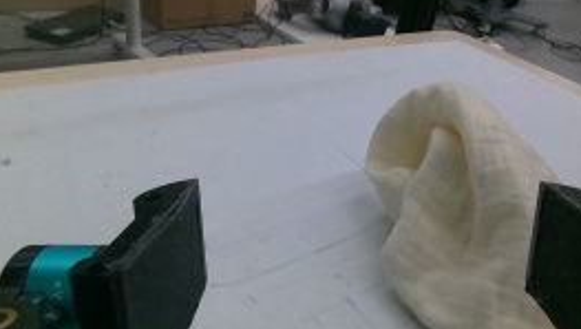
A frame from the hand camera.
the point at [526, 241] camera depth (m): 0.192
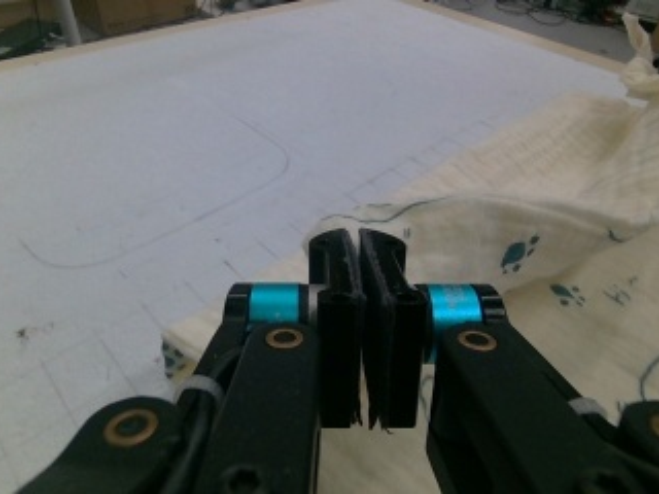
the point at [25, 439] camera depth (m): 0.134
